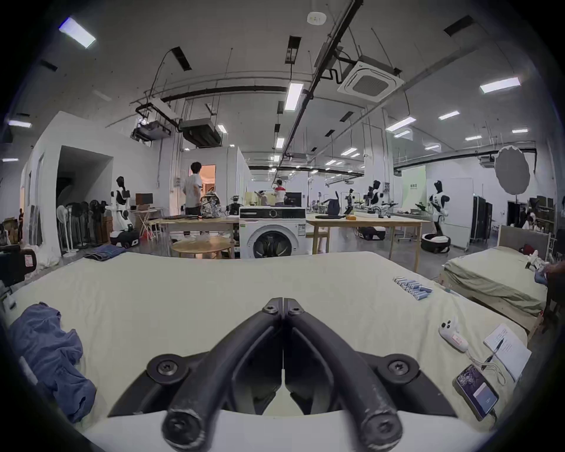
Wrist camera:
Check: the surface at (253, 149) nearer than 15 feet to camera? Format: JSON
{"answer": false}
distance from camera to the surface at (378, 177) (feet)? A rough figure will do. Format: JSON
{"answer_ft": 19}
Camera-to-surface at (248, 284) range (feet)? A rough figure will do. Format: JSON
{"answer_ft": 2}
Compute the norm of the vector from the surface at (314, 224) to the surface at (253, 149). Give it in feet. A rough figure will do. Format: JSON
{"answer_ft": 27}
